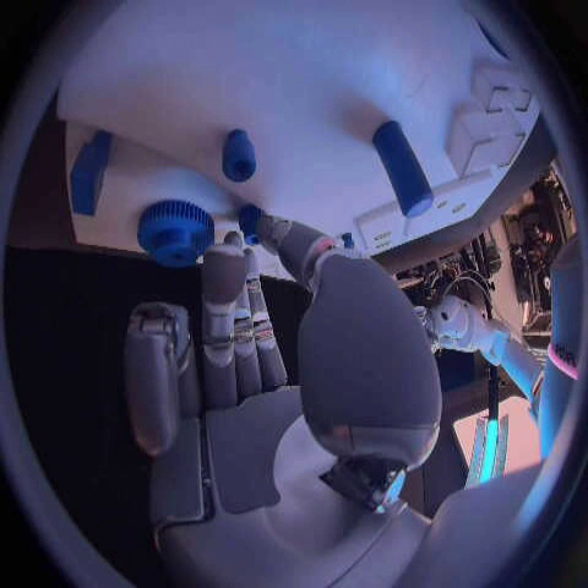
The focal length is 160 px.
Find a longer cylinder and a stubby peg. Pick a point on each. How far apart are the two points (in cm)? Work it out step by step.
Longer cylinder: pixel (403, 167), depth ≈ 5.4 cm
Stubby peg: pixel (239, 157), depth ≈ 5.0 cm
Difference across the image ≈ 6.8 cm
Depth difference = 5.4 - 5.0 = 0.4 cm
Total distance = sqrt(difference across the image^2 + depth difference^2) = sqrt(6.8^2 + 0.4^2) = 6.8 cm
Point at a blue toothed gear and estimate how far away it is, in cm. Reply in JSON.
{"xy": [175, 233], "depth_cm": 9.5}
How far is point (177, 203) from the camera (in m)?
0.087
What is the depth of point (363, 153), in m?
0.074
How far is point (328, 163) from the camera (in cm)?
8.0
